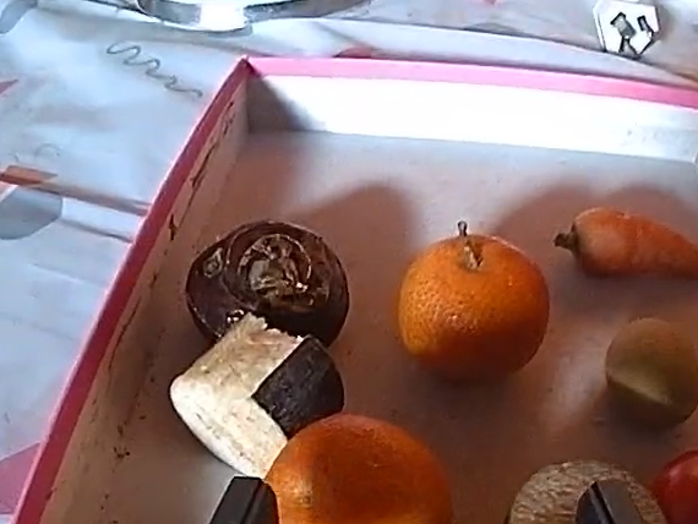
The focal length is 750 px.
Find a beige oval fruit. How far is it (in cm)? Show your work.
Position in the image: (650, 358)
Endpoints: (653, 318), (653, 427)
Apparent size = 427 - 318 = 109 px
Physical size ≈ 2.9 cm
Distance from the camera = focal length × physical size / apparent size = 750 × 2.9 / 109 = 20.0 cm
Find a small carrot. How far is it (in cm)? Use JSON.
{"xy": [610, 241], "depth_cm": 22.6}
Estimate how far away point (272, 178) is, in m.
0.265
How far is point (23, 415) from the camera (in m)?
0.189
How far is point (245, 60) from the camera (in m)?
0.273
